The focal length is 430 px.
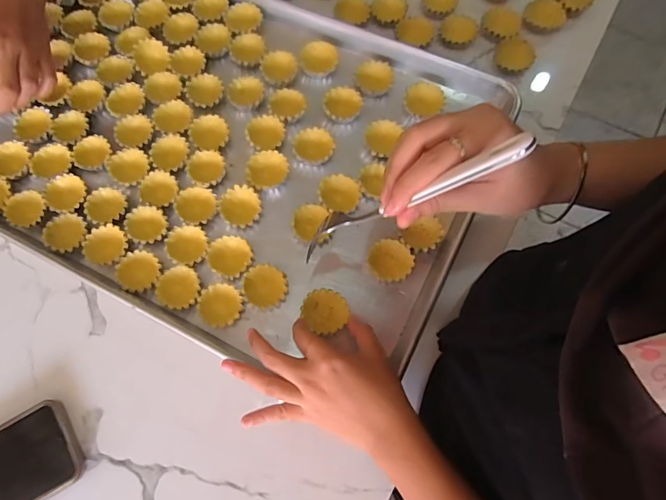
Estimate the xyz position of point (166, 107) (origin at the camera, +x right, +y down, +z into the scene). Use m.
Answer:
(-0.194, -0.162, 0.479)

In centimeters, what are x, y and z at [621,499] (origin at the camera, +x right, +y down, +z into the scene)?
(9.9, 8.8, 16.1)

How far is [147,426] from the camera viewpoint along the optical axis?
0.382 m

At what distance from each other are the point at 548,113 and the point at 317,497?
0.474 metres

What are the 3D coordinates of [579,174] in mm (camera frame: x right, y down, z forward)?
(163, -50, 316)

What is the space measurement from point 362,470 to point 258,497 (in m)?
0.097

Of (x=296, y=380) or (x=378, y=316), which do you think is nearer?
(x=296, y=380)

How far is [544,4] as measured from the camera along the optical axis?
1.791 ft

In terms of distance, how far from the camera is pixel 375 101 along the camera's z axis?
1.682 feet

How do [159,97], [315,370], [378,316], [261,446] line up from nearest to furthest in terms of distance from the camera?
[315,370] → [261,446] → [378,316] → [159,97]

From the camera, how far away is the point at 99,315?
16.13 inches

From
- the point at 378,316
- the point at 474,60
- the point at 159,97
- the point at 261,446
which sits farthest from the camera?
the point at 474,60

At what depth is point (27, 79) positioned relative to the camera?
0.394m

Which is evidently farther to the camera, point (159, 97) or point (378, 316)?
point (159, 97)

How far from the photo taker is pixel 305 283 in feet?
1.450

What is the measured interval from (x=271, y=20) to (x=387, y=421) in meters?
0.477

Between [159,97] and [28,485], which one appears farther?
[159,97]

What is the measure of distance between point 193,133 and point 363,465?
382 mm

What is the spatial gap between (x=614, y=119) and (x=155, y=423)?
4.971 ft

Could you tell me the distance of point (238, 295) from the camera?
41.4 cm

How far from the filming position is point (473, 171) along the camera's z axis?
0.254 metres

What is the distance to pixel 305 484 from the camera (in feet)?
1.233

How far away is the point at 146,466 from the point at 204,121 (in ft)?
1.184
